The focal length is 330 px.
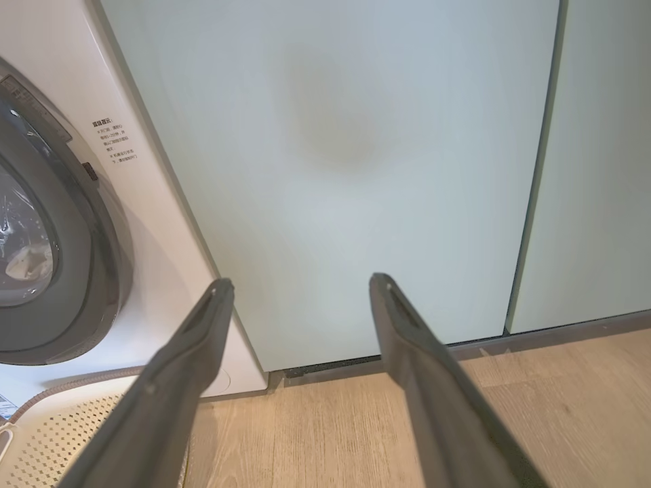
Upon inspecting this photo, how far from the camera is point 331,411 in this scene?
59.2 centimetres

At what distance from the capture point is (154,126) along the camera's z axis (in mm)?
334

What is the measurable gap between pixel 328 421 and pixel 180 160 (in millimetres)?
488

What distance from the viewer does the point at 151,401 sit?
6.2 cm

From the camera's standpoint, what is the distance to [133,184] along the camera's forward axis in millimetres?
360

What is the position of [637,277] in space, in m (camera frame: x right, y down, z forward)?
(0.484, 0.052, 0.527)

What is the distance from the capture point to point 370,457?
1.714ft

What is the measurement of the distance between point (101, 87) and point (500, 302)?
0.59 m

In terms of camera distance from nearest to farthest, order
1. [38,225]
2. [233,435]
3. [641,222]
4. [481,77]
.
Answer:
[481,77] < [38,225] < [641,222] < [233,435]

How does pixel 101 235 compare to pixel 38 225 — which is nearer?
pixel 101 235

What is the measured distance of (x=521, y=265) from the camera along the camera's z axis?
0.49 m

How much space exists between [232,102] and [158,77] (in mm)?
74

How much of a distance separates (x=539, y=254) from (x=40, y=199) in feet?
2.09

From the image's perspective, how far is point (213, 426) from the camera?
1.944 feet

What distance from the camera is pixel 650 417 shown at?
1.682 ft

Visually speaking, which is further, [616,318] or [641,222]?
[616,318]

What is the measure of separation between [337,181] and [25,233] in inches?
16.77

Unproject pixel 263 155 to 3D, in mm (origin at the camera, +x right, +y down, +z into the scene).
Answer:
(-69, -97, 360)

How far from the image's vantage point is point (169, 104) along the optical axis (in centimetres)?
32.0

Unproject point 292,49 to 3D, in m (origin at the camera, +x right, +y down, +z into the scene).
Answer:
(-0.031, -0.183, 0.308)

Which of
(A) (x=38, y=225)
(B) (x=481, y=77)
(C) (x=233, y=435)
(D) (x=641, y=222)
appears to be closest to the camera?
(B) (x=481, y=77)

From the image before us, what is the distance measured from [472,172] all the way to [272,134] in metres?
0.24

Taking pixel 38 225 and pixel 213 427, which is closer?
pixel 38 225
